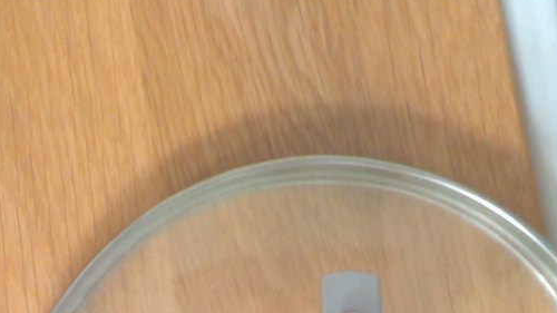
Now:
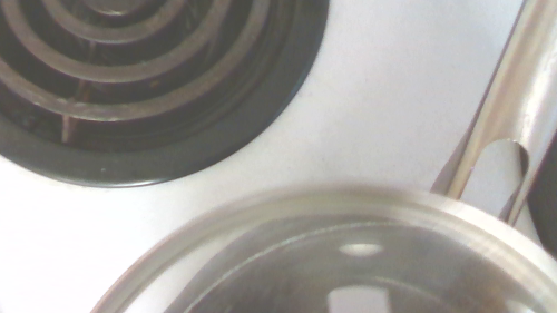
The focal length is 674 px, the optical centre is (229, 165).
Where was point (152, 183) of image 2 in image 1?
out of view
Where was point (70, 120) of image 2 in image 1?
out of view
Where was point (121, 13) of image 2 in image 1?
out of view
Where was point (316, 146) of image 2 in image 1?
out of view
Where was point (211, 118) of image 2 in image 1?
out of view
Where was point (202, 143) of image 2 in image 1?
out of view
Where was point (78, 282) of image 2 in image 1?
out of view
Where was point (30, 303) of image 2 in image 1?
out of view
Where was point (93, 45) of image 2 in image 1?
out of view
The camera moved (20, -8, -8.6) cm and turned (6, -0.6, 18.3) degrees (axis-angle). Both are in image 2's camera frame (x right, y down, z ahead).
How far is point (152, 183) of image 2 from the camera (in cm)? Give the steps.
In image 1: out of view, so can't triangulate
Depth ≈ 28.6 cm
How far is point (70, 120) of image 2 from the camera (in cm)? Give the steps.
In image 1: out of view, so can't triangulate
Depth ≈ 28.5 cm
